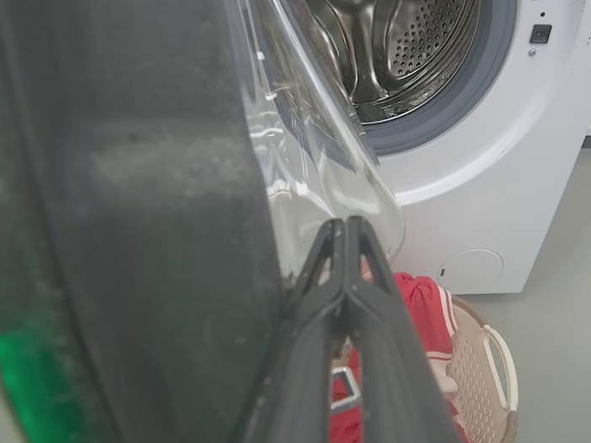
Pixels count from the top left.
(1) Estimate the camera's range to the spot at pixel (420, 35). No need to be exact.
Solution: 81 cm
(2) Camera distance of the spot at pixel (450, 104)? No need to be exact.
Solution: 53 cm
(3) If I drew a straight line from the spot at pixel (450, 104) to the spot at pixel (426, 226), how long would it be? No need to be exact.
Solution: 20 cm
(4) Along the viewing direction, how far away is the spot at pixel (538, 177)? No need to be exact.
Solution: 56 cm
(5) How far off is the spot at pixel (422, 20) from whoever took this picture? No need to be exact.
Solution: 79 cm
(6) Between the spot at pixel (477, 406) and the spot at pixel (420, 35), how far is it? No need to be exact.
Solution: 69 cm
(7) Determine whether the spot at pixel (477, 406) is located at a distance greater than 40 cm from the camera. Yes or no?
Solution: Yes
